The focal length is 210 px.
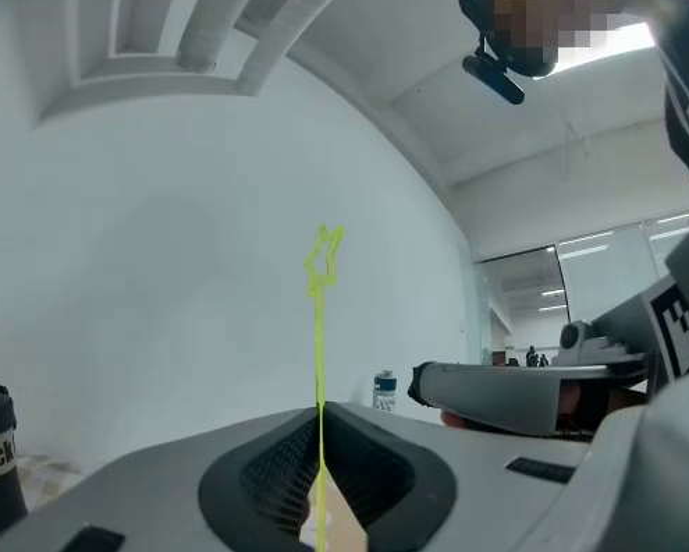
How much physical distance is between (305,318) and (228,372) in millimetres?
245

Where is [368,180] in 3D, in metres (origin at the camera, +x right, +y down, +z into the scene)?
(0.119, -0.467, 0.992)

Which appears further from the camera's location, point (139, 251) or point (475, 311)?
point (475, 311)

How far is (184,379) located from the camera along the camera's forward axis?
0.321 m

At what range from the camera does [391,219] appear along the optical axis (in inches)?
41.80

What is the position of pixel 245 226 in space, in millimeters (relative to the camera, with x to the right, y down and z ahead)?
(-252, -131, 502)

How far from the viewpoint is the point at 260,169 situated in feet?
1.878

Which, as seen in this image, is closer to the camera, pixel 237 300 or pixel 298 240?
pixel 237 300

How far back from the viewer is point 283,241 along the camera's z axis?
571 mm

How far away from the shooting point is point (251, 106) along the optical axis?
1.955ft

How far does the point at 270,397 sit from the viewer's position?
0.438 m

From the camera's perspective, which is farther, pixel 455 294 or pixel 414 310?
pixel 455 294

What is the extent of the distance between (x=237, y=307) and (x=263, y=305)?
0.219 ft

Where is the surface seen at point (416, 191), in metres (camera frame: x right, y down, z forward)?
(0.528, -0.615, 1.465)

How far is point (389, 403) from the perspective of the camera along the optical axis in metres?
0.564

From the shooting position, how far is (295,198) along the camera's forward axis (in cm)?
64.1

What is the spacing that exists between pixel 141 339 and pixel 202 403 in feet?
0.594

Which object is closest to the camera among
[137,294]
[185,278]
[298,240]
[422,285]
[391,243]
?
[137,294]

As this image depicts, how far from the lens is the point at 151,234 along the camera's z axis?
0.338m

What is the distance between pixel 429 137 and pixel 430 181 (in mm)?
557

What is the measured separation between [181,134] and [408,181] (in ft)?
4.385

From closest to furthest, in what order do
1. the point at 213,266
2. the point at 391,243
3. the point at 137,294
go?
the point at 137,294
the point at 213,266
the point at 391,243

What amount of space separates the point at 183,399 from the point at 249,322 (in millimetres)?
223
